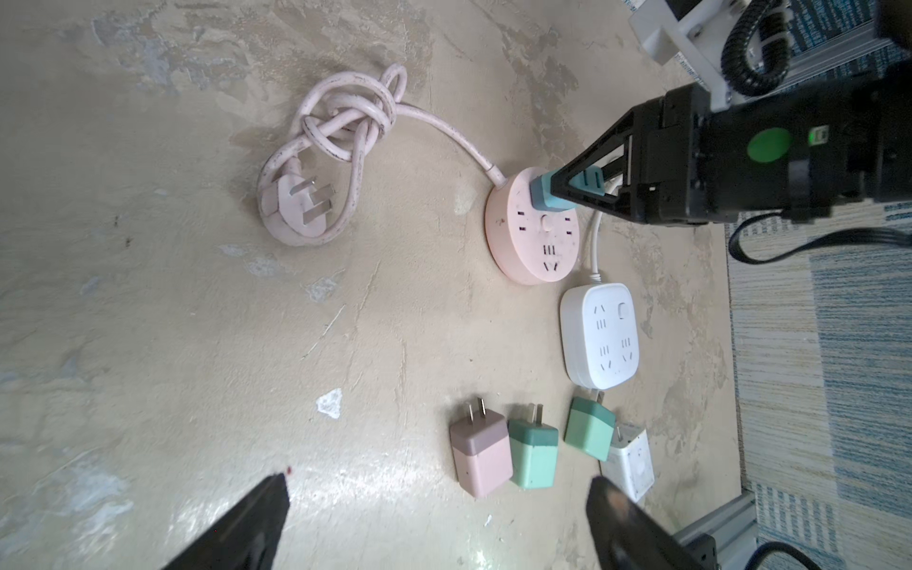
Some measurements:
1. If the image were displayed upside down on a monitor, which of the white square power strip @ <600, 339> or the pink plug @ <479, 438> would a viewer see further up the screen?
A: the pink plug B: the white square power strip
A
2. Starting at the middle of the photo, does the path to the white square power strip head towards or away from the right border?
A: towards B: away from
A
